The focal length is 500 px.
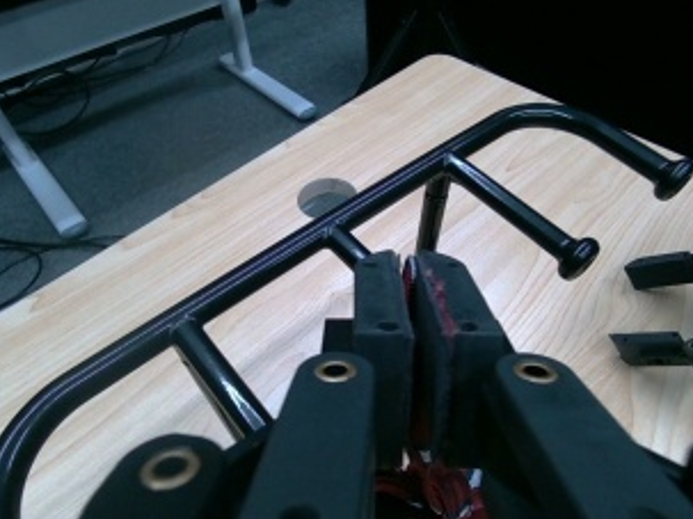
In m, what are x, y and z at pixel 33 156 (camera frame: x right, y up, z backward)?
(-0.847, 0.279, -1.346)

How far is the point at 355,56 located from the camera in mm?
1685

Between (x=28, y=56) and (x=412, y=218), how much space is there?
1.313 metres

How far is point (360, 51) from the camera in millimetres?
1704

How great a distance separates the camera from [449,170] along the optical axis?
146 mm

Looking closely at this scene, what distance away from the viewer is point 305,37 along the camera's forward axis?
1.778m

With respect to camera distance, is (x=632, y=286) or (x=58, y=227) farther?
(x=58, y=227)

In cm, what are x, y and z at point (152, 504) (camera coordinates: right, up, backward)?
(-2.0, -2.5, -5.1)

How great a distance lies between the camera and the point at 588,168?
41.8 centimetres

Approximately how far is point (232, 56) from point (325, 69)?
0.312 meters

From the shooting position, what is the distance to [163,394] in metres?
0.306

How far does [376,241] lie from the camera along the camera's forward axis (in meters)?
0.376

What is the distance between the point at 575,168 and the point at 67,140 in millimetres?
1476

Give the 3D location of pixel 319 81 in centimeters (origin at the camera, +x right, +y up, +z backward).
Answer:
(-8.8, 57.5, -159.9)

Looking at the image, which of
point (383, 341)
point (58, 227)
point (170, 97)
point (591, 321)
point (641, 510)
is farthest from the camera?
point (170, 97)

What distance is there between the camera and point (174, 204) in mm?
1277

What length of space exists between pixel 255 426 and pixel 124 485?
0.031 metres

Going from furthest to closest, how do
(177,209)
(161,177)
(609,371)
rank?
(161,177)
(177,209)
(609,371)

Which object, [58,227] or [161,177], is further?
[161,177]

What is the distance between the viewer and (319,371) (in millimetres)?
72

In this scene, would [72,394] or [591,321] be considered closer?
[72,394]

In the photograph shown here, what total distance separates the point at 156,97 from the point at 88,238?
59.3 cm

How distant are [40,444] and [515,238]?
344 mm
